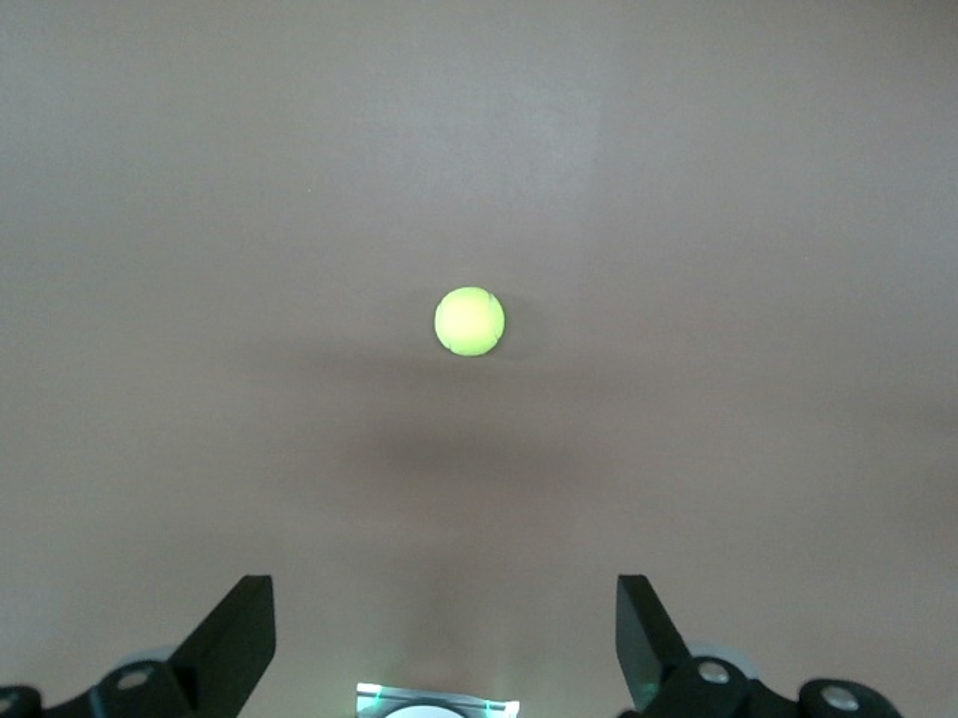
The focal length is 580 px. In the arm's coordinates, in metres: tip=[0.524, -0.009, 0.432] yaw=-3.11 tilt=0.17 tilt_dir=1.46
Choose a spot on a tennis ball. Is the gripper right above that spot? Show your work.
Tennis ball: pixel (470, 317)
Spot straight below the gripper: (481, 327)
Error right in the image ~ -0.010 m
Error up in the image ~ 0.009 m
Image right, in the arm's axes = (cos(yaw), sin(yaw)) = (cos(-3.11), sin(-3.11)) = (-1.000, -0.032)
Image up, in the arm's axes = (-sin(yaw), cos(yaw)) = (0.032, -1.000)
Move = error right * image right + error up * image up = -0.010 * (-1.000, -0.032) + 0.009 * (0.032, -1.000) = (0.010, -0.009) m
Target = tip + move = (0.524, -0.009) + (0.010, -0.009) = (0.534, -0.018) m
Distance to move = sqrt(0.010**2 + (-0.009)**2) = 0.013 m
Lined up (within 0.02 m)? 0.013 < 0.02, so yes
